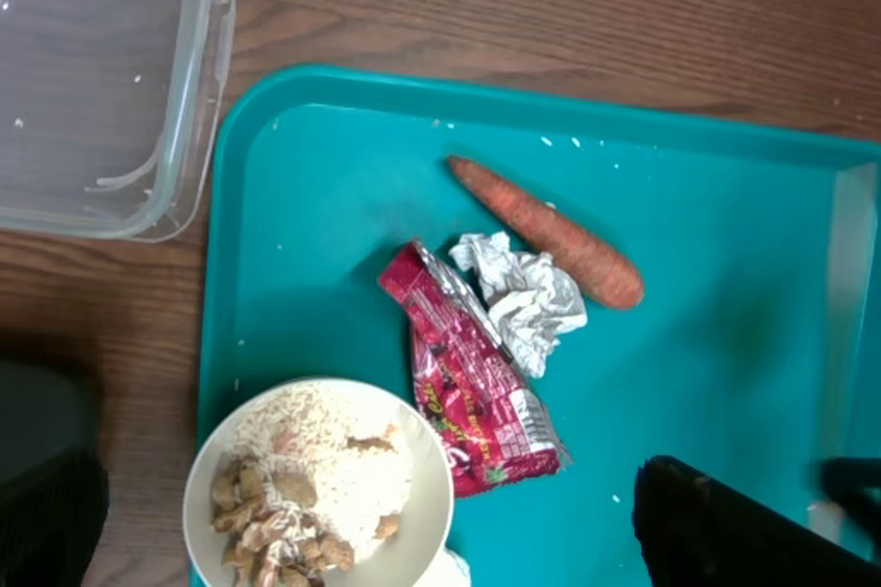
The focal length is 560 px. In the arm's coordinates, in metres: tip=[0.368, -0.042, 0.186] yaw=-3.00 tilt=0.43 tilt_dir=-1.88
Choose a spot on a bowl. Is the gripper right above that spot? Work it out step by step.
Bowl: at (399, 562)
Where the gripper would land: (298, 321)
Gap right in the image ≈ 0.045 m
Gap up in the image ≈ -0.112 m
Image right, in the arm's axes = (cos(yaw), sin(yaw)) = (cos(-3.00), sin(-3.00)) = (-0.990, -0.141)
Image up, in the arm's axes = (-sin(yaw), cos(yaw)) = (0.141, -0.990)
Move = gap right · image right + gap up · image up = 0.045 · (-0.990, -0.141) + (-0.112) · (0.141, -0.990) = (-0.060, 0.105) m
Goal = tip + move = (0.368, -0.042) + (-0.060, 0.105) = (0.308, 0.063) m
Distance to move = √((-0.060)² + 0.105²) = 0.121 m
Lined up (within 0.02 m)? 0.121 ≥ 0.02, so no
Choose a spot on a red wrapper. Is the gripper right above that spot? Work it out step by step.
Red wrapper: at (479, 404)
Where the gripper would land: (298, 321)
Gap right in the image ≈ 0.085 m
Gap up in the image ≈ -0.038 m
Image right, in the arm's axes = (cos(yaw), sin(yaw)) = (cos(-3.00), sin(-3.00)) = (-0.990, -0.141)
Image up, in the arm's axes = (-sin(yaw), cos(yaw)) = (0.141, -0.990)
Move = gap right · image right + gap up · image up = 0.085 · (-0.990, -0.141) + (-0.038) · (0.141, -0.990) = (-0.090, 0.026) m
Goal = tip + move = (0.368, -0.042) + (-0.090, 0.026) = (0.278, -0.016) m
Distance to move = √((-0.090)² + 0.026²) = 0.094 m
Lined up (within 0.02 m)? 0.094 ≥ 0.02, so no
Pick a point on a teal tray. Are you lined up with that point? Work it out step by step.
Teal tray: at (734, 379)
Where the gripper would land: (298, 321)
Gap right in the image ≈ 0.262 m
Gap up in the image ≈ -0.040 m
Image right, in the arm's axes = (cos(yaw), sin(yaw)) = (cos(-3.00), sin(-3.00)) = (-0.990, -0.141)
Image up, in the arm's axes = (-sin(yaw), cos(yaw)) = (0.141, -0.990)
Move = gap right · image right + gap up · image up = 0.262 · (-0.990, -0.141) + (-0.040) · (0.141, -0.990) = (-0.265, 0.003) m
Goal = tip + move = (0.368, -0.042) + (-0.265, 0.003) = (0.103, -0.039) m
Distance to move = √((-0.265)² + 0.003²) = 0.265 m
Lined up (within 0.02 m)? 0.265 ≥ 0.02, so no
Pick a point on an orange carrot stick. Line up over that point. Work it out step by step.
Orange carrot stick: at (601, 269)
Where the gripper would land: (298, 321)
Gap right in the image ≈ 0.149 m
Gap up in the image ≈ 0.027 m
Image right, in the arm's axes = (cos(yaw), sin(yaw)) = (cos(-3.00), sin(-3.00)) = (-0.990, -0.141)
Image up, in the arm's axes = (-sin(yaw), cos(yaw)) = (0.141, -0.990)
Move = gap right · image right + gap up · image up = 0.149 · (-0.990, -0.141) + 0.027 · (0.141, -0.990) = (-0.144, -0.048) m
Goal = tip + move = (0.368, -0.042) + (-0.144, -0.048) = (0.224, -0.090) m
Distance to move = √((-0.144)² + (-0.048)²) = 0.152 m
Lined up already (within 0.02 m)? 0.152 ≥ 0.02, so no
